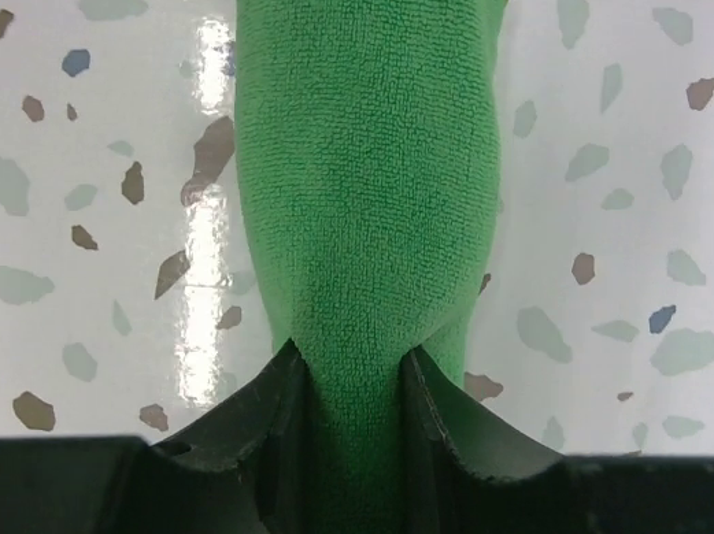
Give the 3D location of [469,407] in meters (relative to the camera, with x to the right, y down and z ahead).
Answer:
(0.020, 0.025, 0.094)

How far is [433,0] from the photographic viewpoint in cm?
11.4

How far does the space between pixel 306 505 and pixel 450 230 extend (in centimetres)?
6.9

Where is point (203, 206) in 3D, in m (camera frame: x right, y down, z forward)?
(-0.050, -0.020, 0.177)

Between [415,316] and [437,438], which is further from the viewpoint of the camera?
[415,316]

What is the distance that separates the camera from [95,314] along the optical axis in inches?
7.11

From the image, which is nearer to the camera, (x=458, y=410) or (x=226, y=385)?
(x=458, y=410)

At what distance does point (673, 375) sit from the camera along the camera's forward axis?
0.179 metres

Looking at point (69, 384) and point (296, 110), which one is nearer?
point (296, 110)

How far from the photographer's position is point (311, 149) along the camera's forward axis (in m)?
0.116

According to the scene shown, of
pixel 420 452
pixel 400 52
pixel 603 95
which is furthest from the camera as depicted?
pixel 603 95

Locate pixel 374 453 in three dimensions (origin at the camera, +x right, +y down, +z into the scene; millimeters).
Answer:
(4, 42, 119)

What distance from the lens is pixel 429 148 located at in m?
0.117

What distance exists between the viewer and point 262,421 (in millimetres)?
87

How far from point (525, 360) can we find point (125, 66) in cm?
16.2

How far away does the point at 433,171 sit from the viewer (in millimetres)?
117

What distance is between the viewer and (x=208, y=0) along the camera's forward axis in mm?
171

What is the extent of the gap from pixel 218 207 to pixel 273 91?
6.6 centimetres

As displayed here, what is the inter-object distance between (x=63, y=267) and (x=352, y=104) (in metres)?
0.122

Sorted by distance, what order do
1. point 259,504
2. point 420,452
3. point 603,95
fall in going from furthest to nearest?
point 603,95
point 420,452
point 259,504

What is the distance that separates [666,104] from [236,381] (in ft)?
0.547

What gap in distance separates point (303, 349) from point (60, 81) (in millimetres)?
124

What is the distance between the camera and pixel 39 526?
0.100 ft
